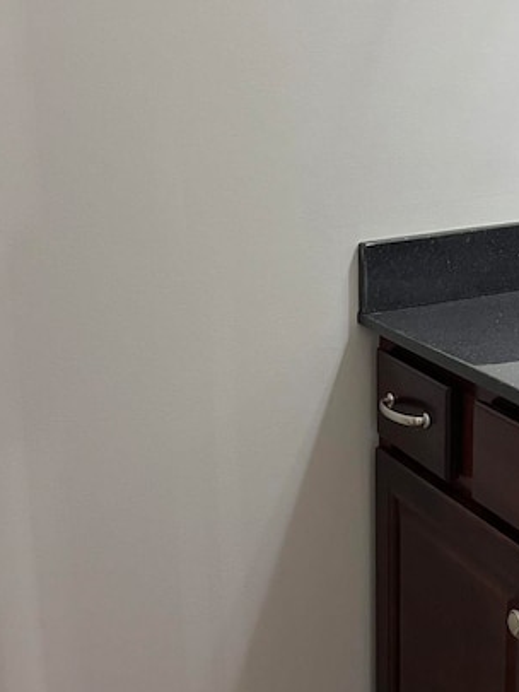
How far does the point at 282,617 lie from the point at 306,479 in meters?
0.22

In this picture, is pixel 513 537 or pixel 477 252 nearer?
pixel 513 537

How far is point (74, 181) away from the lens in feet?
4.80

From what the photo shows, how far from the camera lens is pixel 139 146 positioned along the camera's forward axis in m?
1.49

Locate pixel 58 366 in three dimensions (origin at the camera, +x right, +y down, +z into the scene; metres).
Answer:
(-0.26, 0.03, 1.52)

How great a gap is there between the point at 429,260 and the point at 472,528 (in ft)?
1.34

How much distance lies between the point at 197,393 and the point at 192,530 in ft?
0.67

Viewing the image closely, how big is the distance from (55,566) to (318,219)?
0.61 meters

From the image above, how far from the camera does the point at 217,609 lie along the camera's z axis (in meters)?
1.71

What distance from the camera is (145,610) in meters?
1.66

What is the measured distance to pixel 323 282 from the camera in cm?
164

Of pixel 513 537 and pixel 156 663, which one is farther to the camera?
pixel 156 663

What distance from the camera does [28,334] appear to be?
4.88ft

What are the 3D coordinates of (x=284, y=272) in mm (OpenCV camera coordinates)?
(35, -103, 1613)

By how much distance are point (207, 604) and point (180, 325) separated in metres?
0.43

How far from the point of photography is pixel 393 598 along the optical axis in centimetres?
175

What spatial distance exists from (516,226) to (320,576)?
613 millimetres

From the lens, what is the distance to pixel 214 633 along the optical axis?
5.63 ft

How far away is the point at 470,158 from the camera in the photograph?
5.52 feet

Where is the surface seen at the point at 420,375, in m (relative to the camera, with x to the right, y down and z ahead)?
(0.22, 0.04, 1.55)
